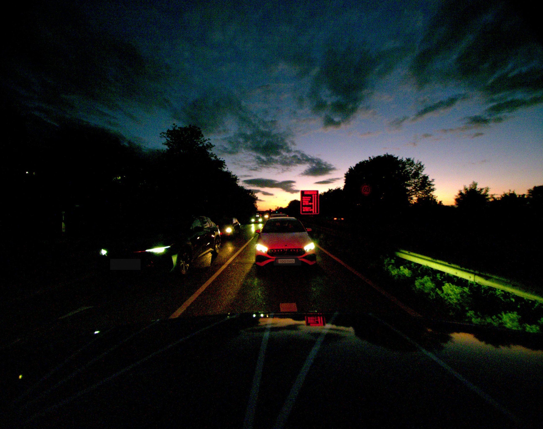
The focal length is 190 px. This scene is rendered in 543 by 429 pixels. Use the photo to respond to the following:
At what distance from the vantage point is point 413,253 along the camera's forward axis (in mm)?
4820

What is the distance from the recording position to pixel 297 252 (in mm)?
4968

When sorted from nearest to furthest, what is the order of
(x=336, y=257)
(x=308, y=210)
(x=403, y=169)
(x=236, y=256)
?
(x=336, y=257) < (x=236, y=256) < (x=308, y=210) < (x=403, y=169)

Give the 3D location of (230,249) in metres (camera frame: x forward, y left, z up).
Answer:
(9.41, 2.07, -1.64)

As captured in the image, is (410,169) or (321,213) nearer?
(410,169)

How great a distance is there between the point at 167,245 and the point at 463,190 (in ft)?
140

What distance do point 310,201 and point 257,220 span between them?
14.0 metres

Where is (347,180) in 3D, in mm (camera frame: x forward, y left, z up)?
(39225, -15443, 7470)

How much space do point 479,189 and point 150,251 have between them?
1587 inches

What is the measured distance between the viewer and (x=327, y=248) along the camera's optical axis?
910cm

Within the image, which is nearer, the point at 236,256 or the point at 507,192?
the point at 236,256

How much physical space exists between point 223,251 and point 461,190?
1544 inches

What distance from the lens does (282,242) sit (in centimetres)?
555

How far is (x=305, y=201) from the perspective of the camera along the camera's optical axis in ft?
85.9

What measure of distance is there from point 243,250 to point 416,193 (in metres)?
29.3

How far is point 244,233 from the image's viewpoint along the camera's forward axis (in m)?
17.5

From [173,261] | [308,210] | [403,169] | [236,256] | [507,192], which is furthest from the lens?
[507,192]

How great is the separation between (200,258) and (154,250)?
1.85 meters

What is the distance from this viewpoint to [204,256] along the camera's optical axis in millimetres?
6491

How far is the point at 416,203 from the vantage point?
28394 millimetres

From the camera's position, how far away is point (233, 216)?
210 ft

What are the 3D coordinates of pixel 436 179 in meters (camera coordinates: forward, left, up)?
(27.69, -23.77, 5.41)

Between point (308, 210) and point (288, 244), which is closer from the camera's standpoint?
point (288, 244)
